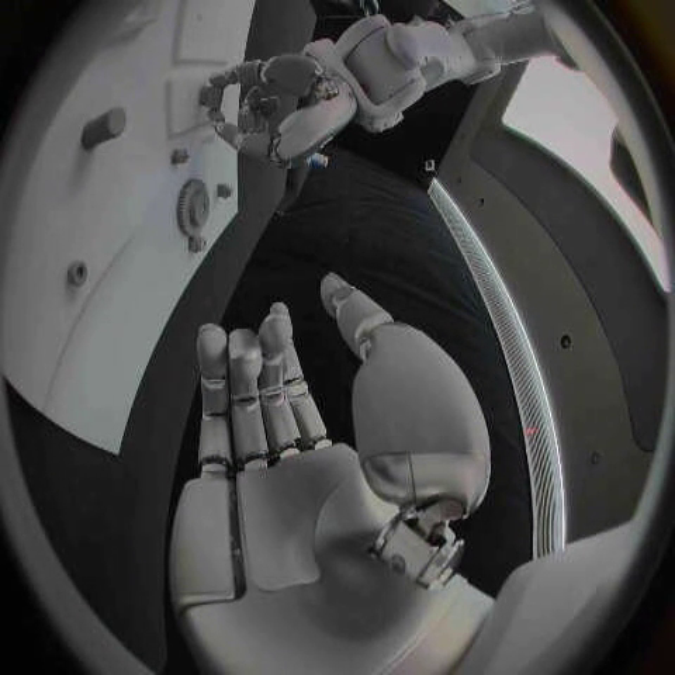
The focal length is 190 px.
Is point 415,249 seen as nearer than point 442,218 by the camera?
Yes

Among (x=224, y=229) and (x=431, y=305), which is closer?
(x=224, y=229)

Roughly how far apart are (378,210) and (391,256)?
21.70 inches

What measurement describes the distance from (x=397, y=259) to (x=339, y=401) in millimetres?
920

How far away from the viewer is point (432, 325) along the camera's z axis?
1.024 metres

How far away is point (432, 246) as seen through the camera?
1495 mm

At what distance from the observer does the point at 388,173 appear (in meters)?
2.241

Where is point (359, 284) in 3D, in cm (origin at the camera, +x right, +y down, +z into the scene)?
(14.2, -22.0, 97.7)

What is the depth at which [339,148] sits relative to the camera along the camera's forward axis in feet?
7.465

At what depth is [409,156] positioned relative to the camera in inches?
85.97

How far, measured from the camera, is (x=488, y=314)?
1.288 m

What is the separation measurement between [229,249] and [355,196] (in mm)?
1523

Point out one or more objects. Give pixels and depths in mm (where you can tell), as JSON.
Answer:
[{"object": "cylinder", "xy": [101, 128]}, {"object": "gear", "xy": [190, 206], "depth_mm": 169}]

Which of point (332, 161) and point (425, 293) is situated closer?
point (425, 293)

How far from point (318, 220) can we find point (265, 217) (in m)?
0.738

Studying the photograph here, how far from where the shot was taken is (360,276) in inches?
40.91

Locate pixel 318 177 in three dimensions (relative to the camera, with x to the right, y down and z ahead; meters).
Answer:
(-0.133, -1.210, 1.554)

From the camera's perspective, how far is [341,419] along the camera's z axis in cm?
66.3
